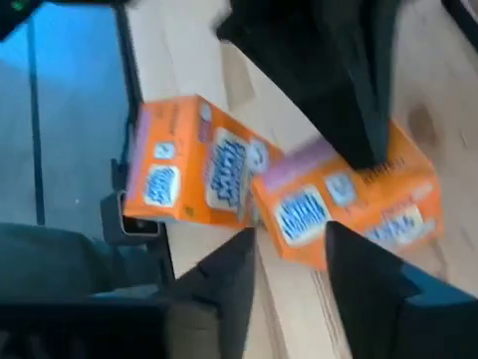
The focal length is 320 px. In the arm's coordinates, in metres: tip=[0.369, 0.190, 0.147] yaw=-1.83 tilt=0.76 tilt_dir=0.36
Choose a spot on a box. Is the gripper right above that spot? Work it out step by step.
Box: at (353, 214)
Spot straight below the gripper: (309, 237)
Offset right in the image ≈ 0.017 m
Offset up in the image ≈ 0.008 m
Image right, in the arm's axes = (cos(yaw), sin(yaw)) = (cos(-1.83), sin(-1.83)) = (-0.256, -0.967)
Image up, in the arm's axes = (-sin(yaw), cos(yaw)) = (0.967, -0.256)
Move = offset right × image right + offset up × image up = 0.017 × (-0.256, -0.967) + 0.008 × (0.967, -0.256) = (0.003, -0.018) m
New position = tip + move = (0.369, 0.190) + (0.003, -0.018) = (0.372, 0.172) m
Length of the move = √(0.003² + (-0.018)²) = 0.018 m
Lined up (within 0.02 m)? 0.018 < 0.02, so yes
